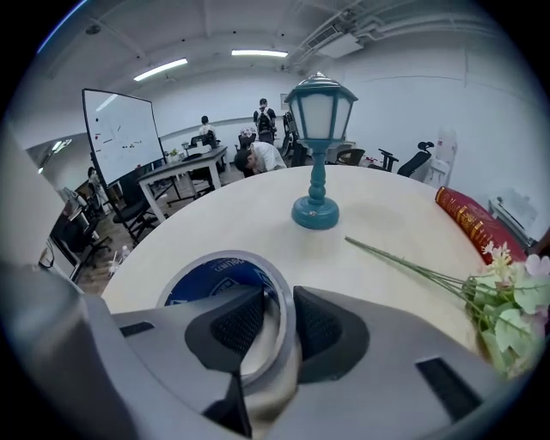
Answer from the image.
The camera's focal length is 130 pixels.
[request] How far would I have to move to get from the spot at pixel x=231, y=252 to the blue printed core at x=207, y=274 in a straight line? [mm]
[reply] 33 millimeters
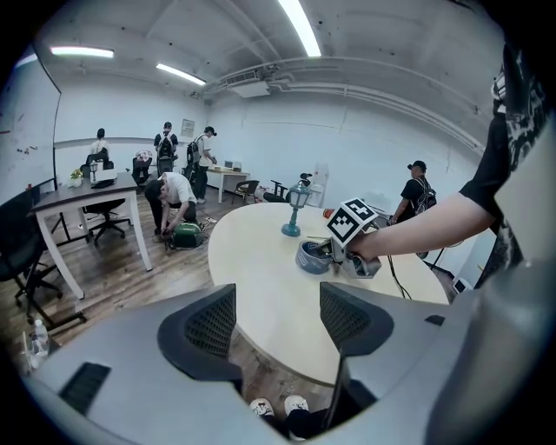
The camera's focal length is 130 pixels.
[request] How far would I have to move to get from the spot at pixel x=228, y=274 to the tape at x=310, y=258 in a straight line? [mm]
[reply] 190 millimeters
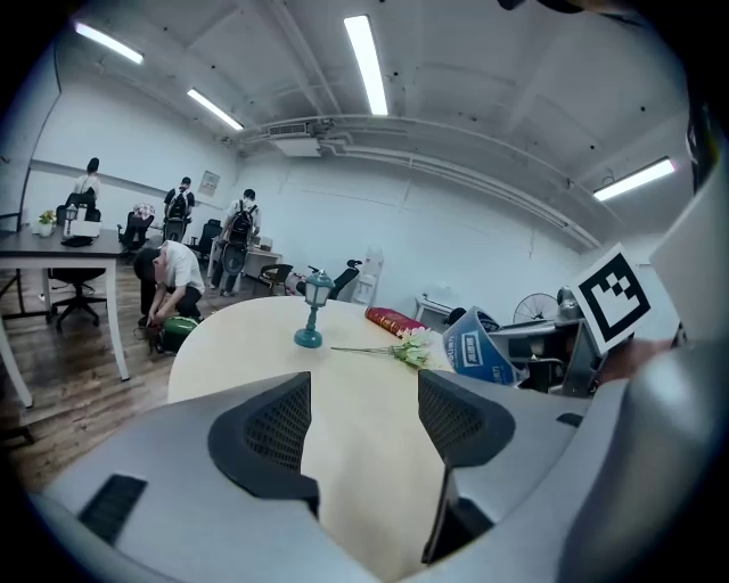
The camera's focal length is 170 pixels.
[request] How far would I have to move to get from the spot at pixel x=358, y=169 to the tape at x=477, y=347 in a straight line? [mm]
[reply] 3789 millimeters
